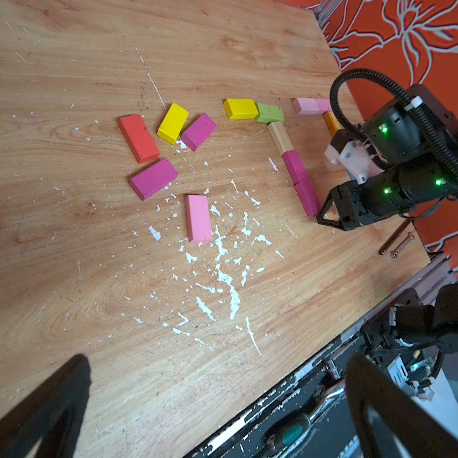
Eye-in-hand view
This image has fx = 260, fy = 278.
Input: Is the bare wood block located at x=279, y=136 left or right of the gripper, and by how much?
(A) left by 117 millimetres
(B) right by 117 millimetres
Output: (B)
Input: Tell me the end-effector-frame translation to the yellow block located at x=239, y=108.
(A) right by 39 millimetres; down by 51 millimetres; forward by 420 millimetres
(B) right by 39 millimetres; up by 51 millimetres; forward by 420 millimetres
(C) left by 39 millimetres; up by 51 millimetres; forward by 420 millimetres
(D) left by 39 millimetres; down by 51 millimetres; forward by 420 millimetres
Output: (B)
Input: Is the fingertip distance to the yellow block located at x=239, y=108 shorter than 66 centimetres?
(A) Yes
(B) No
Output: (A)
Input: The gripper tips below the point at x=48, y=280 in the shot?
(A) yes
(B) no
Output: (A)
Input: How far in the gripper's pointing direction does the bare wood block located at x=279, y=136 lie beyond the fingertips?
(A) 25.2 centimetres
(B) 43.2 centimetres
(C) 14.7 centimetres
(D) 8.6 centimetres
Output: (B)
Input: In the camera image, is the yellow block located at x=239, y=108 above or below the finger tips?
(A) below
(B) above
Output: (B)
